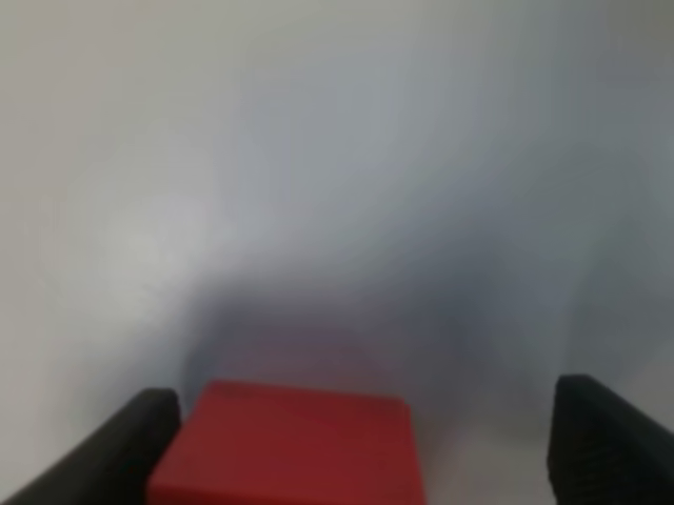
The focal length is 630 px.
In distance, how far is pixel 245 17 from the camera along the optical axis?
0.110m

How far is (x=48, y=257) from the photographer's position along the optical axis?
116mm

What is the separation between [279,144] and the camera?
11.2 cm

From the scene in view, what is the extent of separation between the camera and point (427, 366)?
117 mm

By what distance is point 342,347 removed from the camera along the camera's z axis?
0.384 feet

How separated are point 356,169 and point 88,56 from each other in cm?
5.0

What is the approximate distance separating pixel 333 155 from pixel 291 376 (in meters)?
0.041

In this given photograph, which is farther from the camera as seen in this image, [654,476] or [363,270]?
[363,270]

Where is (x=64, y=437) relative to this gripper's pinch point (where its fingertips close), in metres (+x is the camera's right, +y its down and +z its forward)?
(-0.055, 0.003, 0.000)

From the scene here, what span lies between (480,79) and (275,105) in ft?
0.117

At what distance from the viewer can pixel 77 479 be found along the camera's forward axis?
3.35 inches

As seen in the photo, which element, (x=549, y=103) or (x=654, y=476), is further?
(x=549, y=103)

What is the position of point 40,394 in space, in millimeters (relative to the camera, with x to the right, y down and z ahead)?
(-54, 25, 119)

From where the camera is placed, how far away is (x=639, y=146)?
110 mm

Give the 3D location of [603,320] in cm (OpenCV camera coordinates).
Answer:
(4.8, 1.1, 11.4)

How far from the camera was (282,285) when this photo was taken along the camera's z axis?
115 mm

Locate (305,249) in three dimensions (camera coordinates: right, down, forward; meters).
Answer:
(-0.005, -0.001, 0.114)

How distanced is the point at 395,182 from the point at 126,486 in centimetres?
6.4

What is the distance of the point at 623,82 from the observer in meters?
0.109

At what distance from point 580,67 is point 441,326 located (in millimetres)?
51

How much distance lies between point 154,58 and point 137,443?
0.211ft

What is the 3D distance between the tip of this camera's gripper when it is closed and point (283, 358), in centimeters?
1.9

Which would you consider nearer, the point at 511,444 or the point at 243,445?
the point at 243,445

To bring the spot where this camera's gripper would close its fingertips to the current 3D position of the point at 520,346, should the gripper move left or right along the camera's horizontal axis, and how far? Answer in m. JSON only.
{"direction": "right", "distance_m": 0.029}
